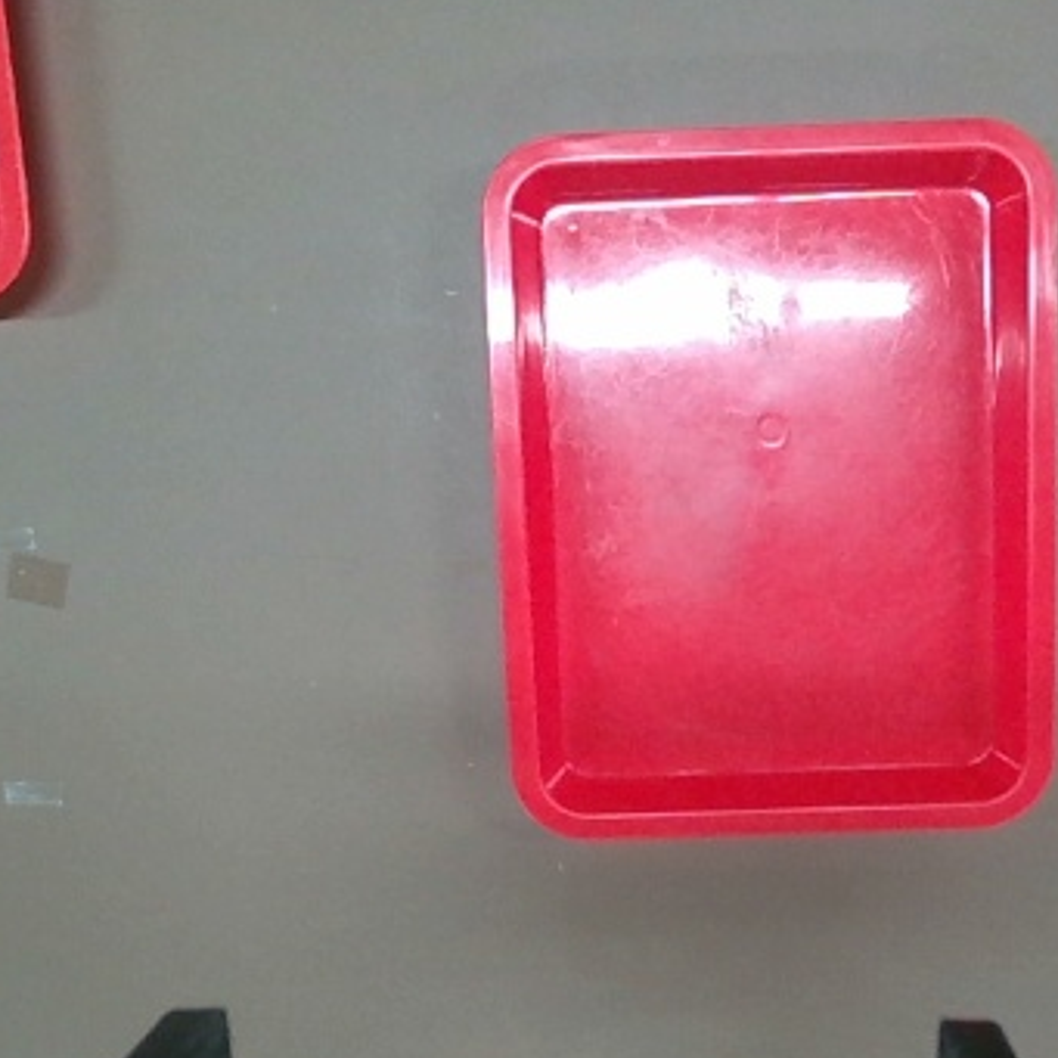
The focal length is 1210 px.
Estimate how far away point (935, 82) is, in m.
0.57
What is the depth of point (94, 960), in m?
0.63
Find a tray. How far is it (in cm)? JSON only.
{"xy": [774, 339], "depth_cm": 58.2}
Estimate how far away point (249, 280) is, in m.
0.58
